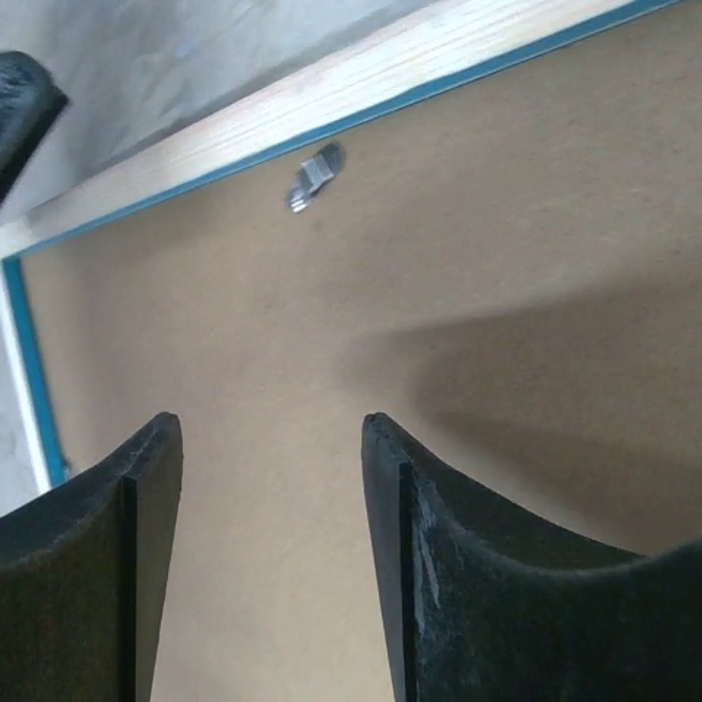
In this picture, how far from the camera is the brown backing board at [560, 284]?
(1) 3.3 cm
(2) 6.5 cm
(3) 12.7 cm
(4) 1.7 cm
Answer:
(3) 12.7 cm
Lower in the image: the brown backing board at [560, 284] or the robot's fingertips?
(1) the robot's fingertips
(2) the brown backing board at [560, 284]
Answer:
(1) the robot's fingertips
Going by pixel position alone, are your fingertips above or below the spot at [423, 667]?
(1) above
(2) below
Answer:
(1) above
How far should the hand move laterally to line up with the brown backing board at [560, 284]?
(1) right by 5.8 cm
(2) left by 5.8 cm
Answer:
(1) right by 5.8 cm
